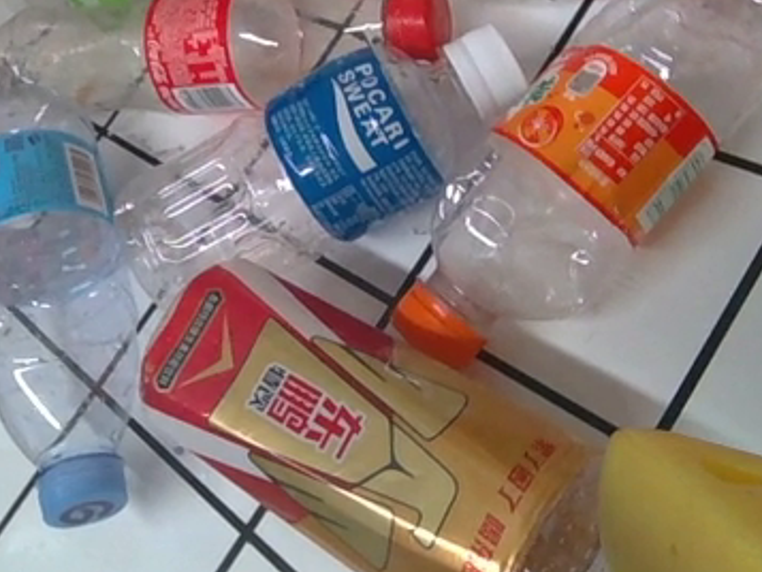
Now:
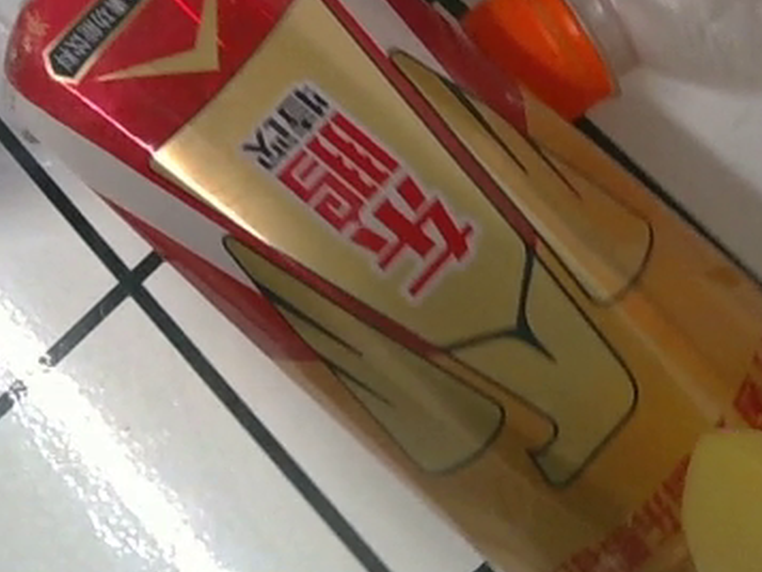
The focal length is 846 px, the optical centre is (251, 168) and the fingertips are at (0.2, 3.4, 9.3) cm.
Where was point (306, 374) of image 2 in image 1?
[308, 527]
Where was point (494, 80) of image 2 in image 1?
[378, 340]
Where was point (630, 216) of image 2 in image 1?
[454, 393]
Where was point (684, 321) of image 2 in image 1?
[480, 439]
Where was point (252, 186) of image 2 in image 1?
[256, 422]
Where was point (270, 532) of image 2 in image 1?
out of view
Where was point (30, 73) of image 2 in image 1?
[149, 392]
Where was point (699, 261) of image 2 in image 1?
[498, 409]
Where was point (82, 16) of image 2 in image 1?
[169, 356]
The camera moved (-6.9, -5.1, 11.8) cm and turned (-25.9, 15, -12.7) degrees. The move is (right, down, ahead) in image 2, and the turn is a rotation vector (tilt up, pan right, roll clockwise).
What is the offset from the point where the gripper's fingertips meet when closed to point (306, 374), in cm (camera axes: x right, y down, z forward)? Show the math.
Match in image 1: (308, 527)
Lens distortion: small
Without the rotation = (308, 527) rotated by (25.9, -15, 12.7) degrees = (52, 109)
Disparity in y = 109 - 374 = -265 px
Pixels from centre = 109 - 168 = -59 px
Depth = (focal length * move down - pixels from centre * move ahead) / disparity = (846 * (-5.1) - (-59) * 11.8) / (-265) = (-4314.6 - (-696.2)) / (-265) = -3618.4 / (-265) = 13.7 cm
Right of the camera = (x - centre x) * depth / focal length = (306 - 251) * 13.7 / 846 = 0.9 cm
Down from the camera = (y - centre y) * depth / focal length = (374 - 168) * 13.7 / 846 = 3.3 cm
From the fingertips = (right, down, depth) - fingertips = (0.9, 3.3, 13.7) - (0.2, 3.4, 9.3) = (0.7, -0.1, 4.4) cm
Would the fingertips close on that exact spot? no
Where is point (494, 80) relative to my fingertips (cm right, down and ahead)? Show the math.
Match in image 1: (378, 340)
Lens distortion: small
Without the rotation = (378, 340) rotated by (25.9, -15, 12.7) degrees = (156, -50)
Disparity in x = 156 - 494 = -338 px
Pixels from centre = 156 - 251 = -95 px
Depth = (focal length * move right - pixels from centre * move ahead) / disparity = (846 * (-6.9) - (-95) * 11.8) / (-338) = (-5837.4 - (-1121)) / (-338) = -4716.4 / (-338) = 14.0 cm
Right of the camera = (x - centre x) * depth / focal length = (494 - 251) * 14.0 / 846 = 4.0 cm
Down from the camera = (y - centre y) * depth / focal length = (80 - 168) * 14.0 / 846 = -1.5 cm
From the fingertips = (right, down, depth) - fingertips = (4.0, -1.5, 14.0) - (0.2, 3.4, 9.3) = (3.8, -4.9, 4.7) cm
Would the fingertips close on that exact spot? no
